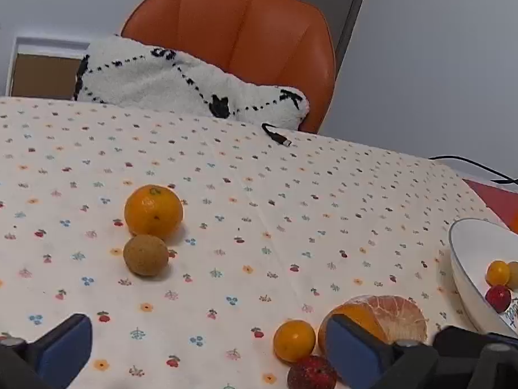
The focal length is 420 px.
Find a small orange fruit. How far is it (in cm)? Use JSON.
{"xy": [293, 341], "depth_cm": 20.7}
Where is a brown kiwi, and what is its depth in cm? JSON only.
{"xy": [146, 256], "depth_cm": 23.6}
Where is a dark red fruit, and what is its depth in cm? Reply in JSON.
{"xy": [312, 380], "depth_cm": 18.9}
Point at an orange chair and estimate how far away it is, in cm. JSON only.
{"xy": [244, 29], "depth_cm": 84.7}
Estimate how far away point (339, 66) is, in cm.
165.4
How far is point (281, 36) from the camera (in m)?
0.822
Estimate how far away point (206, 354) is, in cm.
20.9
